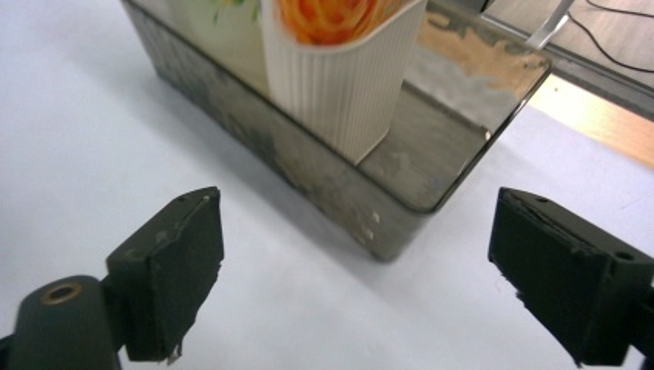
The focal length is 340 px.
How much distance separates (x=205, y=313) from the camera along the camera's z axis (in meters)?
0.194

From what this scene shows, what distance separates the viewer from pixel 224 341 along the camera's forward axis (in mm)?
187

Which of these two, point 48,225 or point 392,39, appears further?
point 48,225

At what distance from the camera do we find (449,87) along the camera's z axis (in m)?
0.273

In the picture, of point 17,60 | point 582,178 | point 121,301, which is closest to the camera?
point 121,301

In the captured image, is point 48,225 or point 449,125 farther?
point 449,125

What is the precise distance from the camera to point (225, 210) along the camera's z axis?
228mm

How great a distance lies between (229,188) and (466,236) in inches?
6.57

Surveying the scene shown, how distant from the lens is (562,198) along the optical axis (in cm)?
24.6

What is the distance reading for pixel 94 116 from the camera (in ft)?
0.867

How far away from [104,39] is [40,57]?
53 mm

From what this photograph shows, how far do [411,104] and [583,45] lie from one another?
1589 millimetres

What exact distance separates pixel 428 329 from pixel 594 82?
154.1 cm

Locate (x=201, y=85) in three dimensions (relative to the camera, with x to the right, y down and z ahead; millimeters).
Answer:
(-86, -68, 230)

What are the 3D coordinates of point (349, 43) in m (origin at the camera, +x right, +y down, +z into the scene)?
(0.010, -0.058, 0.139)

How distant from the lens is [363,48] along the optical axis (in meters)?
0.148

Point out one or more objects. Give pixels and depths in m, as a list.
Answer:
- cream bottle (340, 70): 0.150 m

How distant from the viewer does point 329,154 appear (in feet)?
0.545
